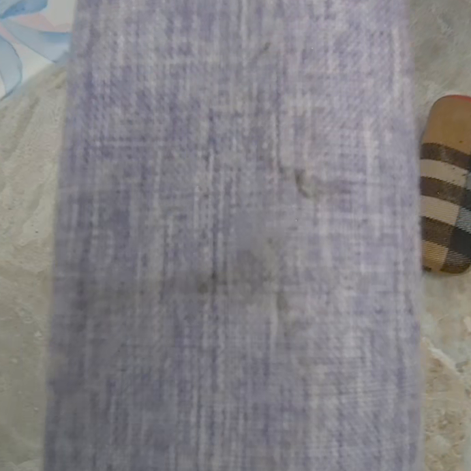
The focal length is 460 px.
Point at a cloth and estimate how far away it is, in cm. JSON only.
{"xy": [234, 416], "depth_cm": 6.2}
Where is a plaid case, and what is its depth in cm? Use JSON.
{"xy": [465, 129], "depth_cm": 37.0}
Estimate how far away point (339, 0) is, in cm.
6.8
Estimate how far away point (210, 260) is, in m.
0.06
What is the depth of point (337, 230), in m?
0.06
